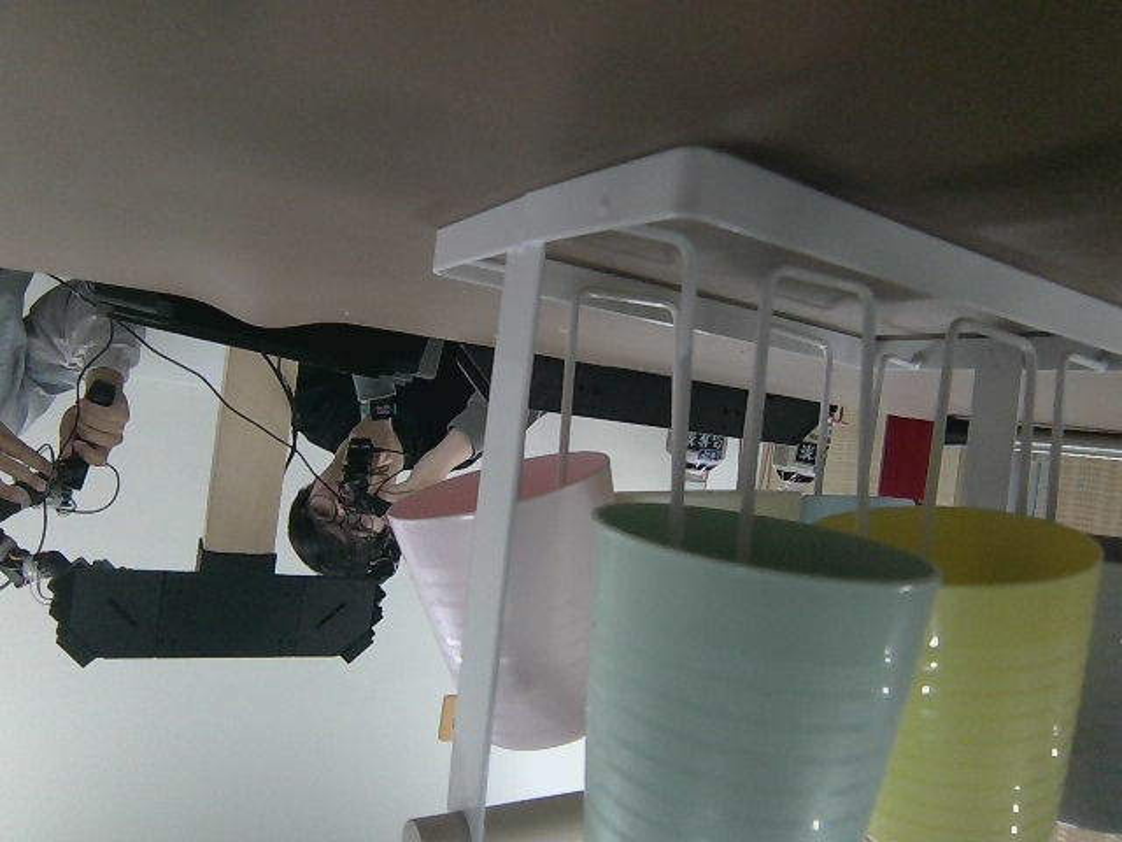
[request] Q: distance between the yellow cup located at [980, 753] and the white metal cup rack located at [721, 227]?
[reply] Just about 14.4 cm.
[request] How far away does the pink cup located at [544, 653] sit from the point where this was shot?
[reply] About 24.7 cm.
